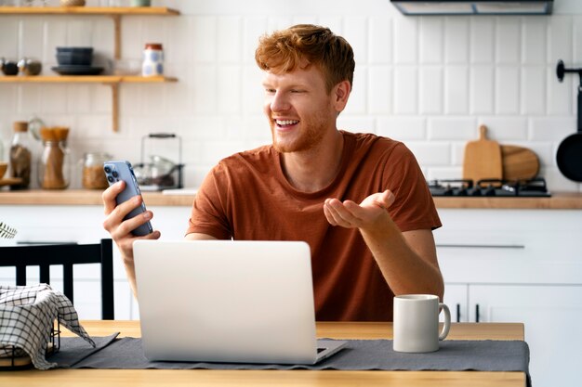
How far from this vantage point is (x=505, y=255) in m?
3.65

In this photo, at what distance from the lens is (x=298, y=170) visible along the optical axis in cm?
241

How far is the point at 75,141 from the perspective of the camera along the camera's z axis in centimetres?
448

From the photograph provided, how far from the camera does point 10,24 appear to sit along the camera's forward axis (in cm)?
449

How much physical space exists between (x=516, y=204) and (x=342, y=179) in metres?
1.46

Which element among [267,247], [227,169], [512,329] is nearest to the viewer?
[267,247]

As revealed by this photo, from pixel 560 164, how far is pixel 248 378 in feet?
9.71

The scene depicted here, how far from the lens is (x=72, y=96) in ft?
14.7

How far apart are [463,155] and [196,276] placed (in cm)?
283

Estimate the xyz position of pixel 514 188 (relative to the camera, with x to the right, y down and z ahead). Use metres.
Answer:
(0.85, -0.02, 3.76)

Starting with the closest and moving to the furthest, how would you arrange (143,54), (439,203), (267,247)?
(267,247) → (439,203) → (143,54)

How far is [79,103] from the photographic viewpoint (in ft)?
14.7

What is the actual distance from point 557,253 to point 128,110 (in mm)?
1989

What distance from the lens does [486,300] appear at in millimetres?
3664

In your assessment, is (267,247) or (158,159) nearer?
(267,247)

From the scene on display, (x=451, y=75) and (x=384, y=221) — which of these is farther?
(x=451, y=75)

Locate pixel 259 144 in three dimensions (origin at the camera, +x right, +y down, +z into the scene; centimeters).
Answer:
(-14, -22, 436)

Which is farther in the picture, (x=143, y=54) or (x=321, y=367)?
(x=143, y=54)

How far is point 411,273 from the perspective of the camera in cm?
207

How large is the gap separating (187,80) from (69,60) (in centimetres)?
52

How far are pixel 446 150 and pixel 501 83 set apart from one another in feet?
1.21

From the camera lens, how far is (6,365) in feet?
5.15

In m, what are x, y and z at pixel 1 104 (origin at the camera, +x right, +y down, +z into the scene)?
(-1.33, -0.41, 4.51)
